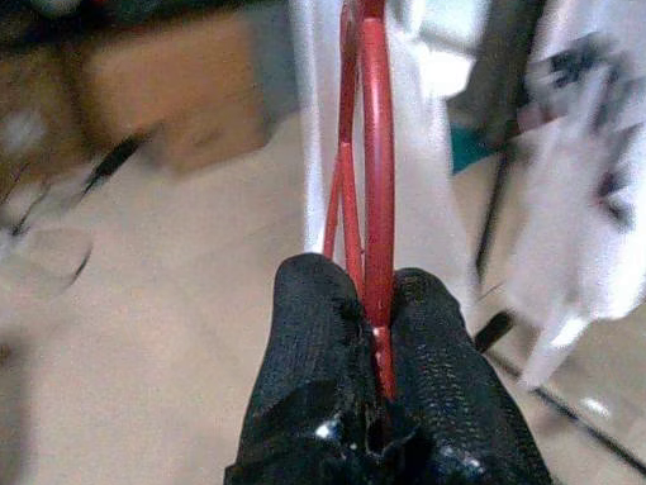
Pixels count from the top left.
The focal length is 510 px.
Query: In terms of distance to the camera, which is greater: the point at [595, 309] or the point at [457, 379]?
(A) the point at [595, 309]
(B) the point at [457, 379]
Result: (A) the point at [595, 309]
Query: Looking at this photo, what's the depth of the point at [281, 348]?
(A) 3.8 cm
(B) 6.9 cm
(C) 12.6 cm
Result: (B) 6.9 cm
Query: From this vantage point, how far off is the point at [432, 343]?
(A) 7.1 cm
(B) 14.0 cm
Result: (A) 7.1 cm
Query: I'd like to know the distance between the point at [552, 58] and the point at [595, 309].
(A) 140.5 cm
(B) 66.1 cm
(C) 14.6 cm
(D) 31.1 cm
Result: (D) 31.1 cm
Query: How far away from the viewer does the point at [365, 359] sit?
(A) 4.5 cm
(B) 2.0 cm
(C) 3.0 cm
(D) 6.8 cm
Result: (D) 6.8 cm
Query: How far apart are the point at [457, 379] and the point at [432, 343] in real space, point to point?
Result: 0.7 cm
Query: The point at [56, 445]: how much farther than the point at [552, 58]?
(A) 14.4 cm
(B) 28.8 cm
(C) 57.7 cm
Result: (B) 28.8 cm
